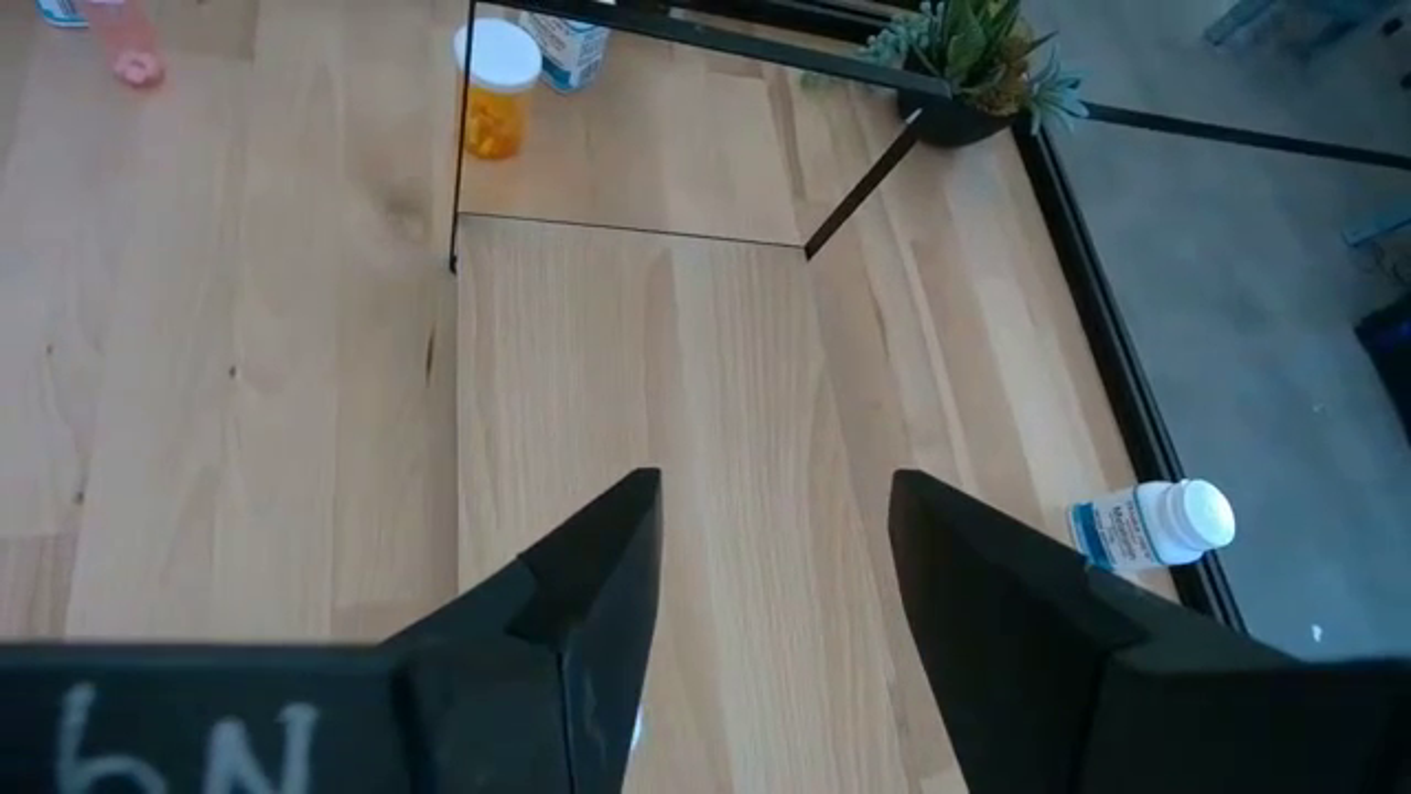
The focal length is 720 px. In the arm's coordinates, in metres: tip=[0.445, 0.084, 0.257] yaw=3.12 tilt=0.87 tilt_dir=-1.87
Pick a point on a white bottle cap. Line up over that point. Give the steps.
White bottle cap: pixel (1202, 510)
Going straight down, the gripper lands at: (547, 672)
Gap right in the picture: about 0.355 m
Gap up in the picture: about 0.093 m
Picture right, in the arm's axes = (cos(yaw), sin(yaw)) = (cos(3.12), sin(3.12)) = (-1.000, 0.022)
Picture up, in the arm's axes = (-sin(yaw), cos(yaw)) = (-0.022, -1.000)
Move = gap right * picture right + gap up * picture up = 0.355 * (-1.000, 0.022) + 0.093 * (-0.022, -1.000) = (-0.357, -0.085) m
Goal = tip + move = (0.445, 0.084) + (-0.357, -0.085) = (0.088, -0.001) m
Distance to move = sqrt((-0.357)^2 + (-0.085)^2) = 0.367 m
Lined up before the move (within 0.02 m)? 0.367 >= 0.02, so no
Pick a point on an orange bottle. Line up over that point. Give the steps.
Orange bottle: pixel (135, 56)
Going straight down, the gripper lands at: (547, 672)
Gap right in the picture: about -0.242 m
Gap up in the picture: about 0.281 m
Picture right, in the arm's axes = (cos(yaw), sin(yaw)) = (cos(3.12), sin(3.12)) = (-1.000, 0.022)
Picture up, in the arm's axes = (-sin(yaw), cos(yaw)) = (-0.022, -1.000)
Move = gap right * picture right + gap up * picture up = -0.242 * (-1.000, 0.022) + 0.281 * (-0.022, -1.000) = (0.236, -0.286) m
Goal = tip + move = (0.445, 0.084) + (0.236, -0.286) = (0.681, -0.202) m
Distance to move = sqrt(0.236^2 + (-0.286)^2) = 0.371 m
Lined up before the move (within 0.02 m)? 0.371 >= 0.02, so no
